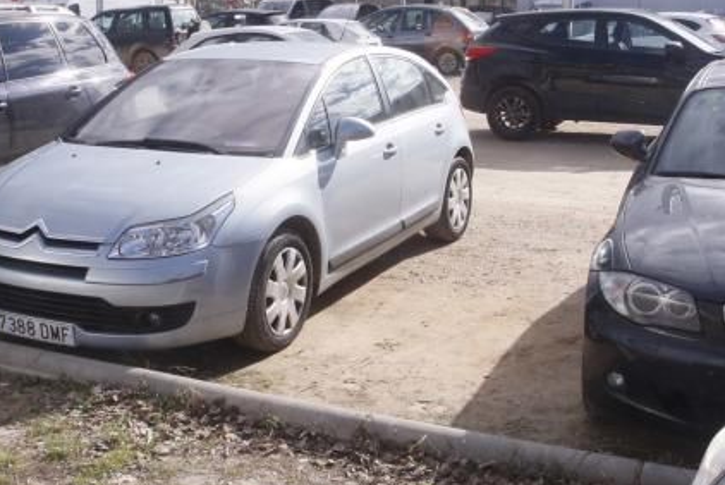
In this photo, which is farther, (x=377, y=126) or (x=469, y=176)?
(x=469, y=176)

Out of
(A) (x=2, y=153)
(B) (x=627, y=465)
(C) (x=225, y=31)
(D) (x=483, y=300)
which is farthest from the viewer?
(C) (x=225, y=31)

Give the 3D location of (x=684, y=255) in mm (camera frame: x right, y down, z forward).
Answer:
(1258, 45, 4334)

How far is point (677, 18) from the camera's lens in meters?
21.2

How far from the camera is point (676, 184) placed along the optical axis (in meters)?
5.18

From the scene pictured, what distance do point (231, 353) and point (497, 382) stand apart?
4.42 feet

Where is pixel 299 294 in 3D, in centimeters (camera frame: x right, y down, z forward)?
(-33, 27, 572)

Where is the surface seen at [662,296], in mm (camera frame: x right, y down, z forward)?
(1133, 200, 4202)

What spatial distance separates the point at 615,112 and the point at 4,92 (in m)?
7.70

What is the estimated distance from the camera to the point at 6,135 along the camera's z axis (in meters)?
8.09

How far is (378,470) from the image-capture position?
169 inches

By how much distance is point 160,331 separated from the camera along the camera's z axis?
16.5 ft

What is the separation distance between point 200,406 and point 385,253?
275cm

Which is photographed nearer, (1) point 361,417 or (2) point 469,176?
(1) point 361,417

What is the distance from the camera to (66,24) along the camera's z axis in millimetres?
9003

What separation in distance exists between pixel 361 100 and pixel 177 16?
1987 centimetres

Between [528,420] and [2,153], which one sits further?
[2,153]

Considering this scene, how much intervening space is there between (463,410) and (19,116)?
15.7ft

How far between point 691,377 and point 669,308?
0.91 feet

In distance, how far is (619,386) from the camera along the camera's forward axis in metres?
4.25

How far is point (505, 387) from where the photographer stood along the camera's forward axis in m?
5.23

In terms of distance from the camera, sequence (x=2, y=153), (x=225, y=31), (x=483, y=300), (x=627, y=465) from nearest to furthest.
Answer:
(x=627, y=465), (x=483, y=300), (x=2, y=153), (x=225, y=31)

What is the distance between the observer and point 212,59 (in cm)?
675
